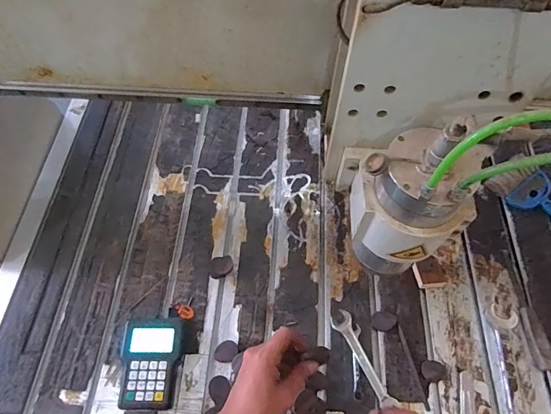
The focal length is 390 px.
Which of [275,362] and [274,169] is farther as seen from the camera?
[274,169]

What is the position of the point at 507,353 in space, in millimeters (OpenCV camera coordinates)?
(424, 269, 710)

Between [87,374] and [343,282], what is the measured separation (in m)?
0.504

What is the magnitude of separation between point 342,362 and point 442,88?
0.506 metres

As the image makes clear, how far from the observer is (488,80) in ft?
1.264

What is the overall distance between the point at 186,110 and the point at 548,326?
920mm

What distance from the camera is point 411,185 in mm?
401

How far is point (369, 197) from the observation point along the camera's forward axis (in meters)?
0.453

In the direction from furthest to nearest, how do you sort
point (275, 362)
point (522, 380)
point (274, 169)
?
point (274, 169) > point (522, 380) > point (275, 362)

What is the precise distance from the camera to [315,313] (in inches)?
29.48

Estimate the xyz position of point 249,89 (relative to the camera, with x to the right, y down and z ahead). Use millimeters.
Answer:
(-38, -175, 577)

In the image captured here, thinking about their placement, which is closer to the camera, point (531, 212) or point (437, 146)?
point (437, 146)

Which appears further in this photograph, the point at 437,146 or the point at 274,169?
the point at 274,169

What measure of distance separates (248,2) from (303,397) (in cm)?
59.4

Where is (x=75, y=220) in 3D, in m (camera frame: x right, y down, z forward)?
(-0.431, 0.029, 0.836)

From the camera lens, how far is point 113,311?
2.460 feet

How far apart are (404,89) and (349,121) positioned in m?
0.071

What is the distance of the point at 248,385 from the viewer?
0.428 m

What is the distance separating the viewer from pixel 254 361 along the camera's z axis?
17.04 inches

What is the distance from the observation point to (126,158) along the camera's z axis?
924mm

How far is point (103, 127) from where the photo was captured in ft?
3.157

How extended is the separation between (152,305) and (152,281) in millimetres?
50

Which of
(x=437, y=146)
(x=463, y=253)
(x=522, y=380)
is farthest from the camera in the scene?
(x=463, y=253)
